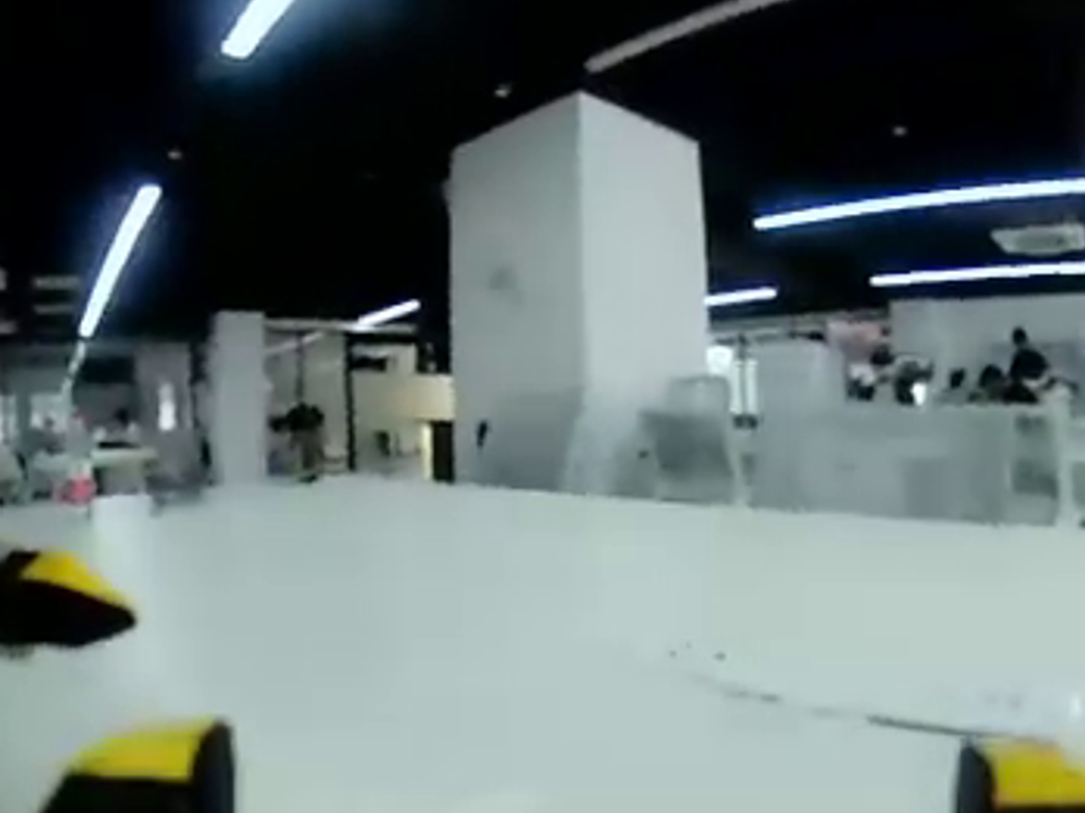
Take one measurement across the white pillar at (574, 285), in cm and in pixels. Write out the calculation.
Real span ≈ 123.5 cm
Opposite edges: (455, 287), (707, 283)
Apparent span = √((707 − 455)² + (287 − 283)²) = 252 px
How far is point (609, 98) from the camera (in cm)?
289.7
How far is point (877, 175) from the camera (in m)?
3.699
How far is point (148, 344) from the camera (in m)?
4.495
